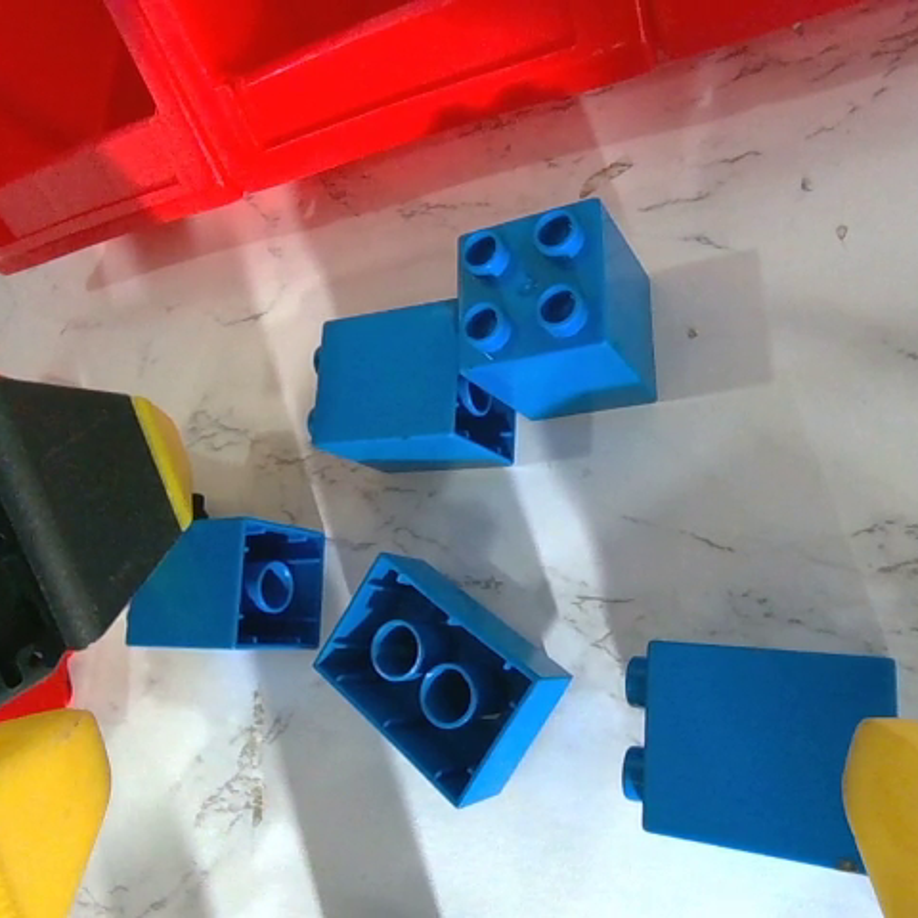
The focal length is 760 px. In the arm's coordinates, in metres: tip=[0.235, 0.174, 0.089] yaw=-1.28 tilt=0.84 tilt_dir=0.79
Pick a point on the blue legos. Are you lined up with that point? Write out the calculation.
Blue legos: pixel (444, 681)
Where the gripper would land if lowered straight down: (651, 725)
Gap right in the picture: about -0.039 m
Gap up in the picture: about 0.009 m
Picture right, in the arm's axes = (cos(yaw), sin(yaw)) = (cos(-1.28), sin(-1.28)) = (0.287, -0.958)
Picture up, in the arm's axes = (-sin(yaw), cos(yaw)) = (0.958, 0.287)
Move = gap right * picture right + gap up * picture up = -0.039 * (0.287, -0.958) + 0.009 * (0.958, 0.287) = (-0.003, 0.040) m
New position = tip + move = (0.235, 0.174) + (-0.003, 0.040) = (0.232, 0.214) m
Length of the move = sqrt((-0.003)^2 + 0.040^2) = 0.040 m
Lined up (within 0.02 m)? 0.040 >= 0.02, so no
